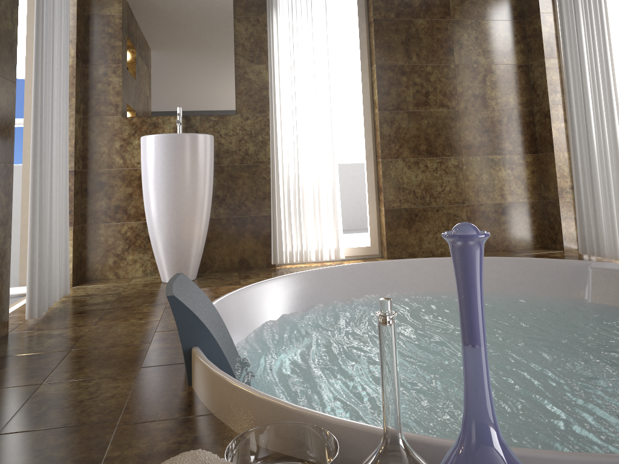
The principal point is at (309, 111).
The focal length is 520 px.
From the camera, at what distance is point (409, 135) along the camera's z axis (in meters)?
3.90

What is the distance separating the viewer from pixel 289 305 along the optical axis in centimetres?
202

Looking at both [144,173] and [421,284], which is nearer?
[421,284]

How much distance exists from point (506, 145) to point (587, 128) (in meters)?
0.68

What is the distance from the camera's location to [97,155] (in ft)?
11.5

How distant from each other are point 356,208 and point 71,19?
4067mm

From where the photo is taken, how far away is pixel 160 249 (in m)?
3.16

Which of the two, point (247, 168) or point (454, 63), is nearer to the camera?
point (247, 168)

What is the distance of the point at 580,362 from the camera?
1387 mm

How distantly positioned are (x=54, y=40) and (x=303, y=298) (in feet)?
6.11

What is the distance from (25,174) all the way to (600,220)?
361cm

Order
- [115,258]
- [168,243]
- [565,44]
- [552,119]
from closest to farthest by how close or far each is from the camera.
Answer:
[168,243] < [115,258] < [565,44] < [552,119]

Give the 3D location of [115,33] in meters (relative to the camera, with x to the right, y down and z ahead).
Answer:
(-1.34, -0.54, 3.62)

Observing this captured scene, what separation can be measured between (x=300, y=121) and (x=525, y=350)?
7.93 ft

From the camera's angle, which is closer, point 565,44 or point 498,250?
point 565,44

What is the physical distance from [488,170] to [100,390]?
3.15m

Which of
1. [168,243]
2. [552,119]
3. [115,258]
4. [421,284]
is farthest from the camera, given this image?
[552,119]

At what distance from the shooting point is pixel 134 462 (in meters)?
0.90

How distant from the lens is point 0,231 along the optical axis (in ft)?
7.04

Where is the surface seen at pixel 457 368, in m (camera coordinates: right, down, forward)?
(0.39, 0.68, 1.37)

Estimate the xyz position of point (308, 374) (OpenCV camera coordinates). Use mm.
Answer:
(-2, 681, 1351)

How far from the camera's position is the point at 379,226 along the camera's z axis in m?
3.89

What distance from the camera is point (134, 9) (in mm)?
3659
